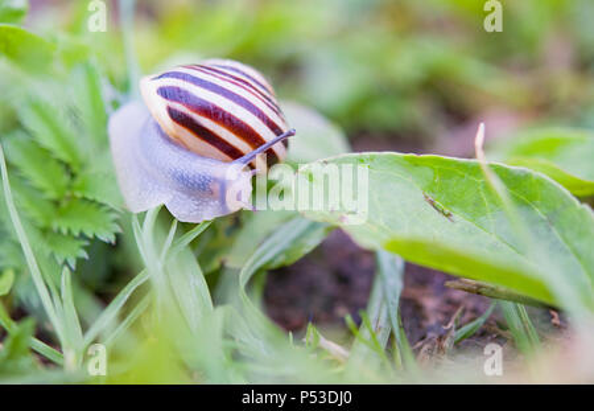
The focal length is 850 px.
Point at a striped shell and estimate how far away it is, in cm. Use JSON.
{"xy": [217, 110], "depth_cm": 11.0}
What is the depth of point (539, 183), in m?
0.100
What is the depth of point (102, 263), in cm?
11.7
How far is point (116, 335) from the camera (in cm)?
9.9
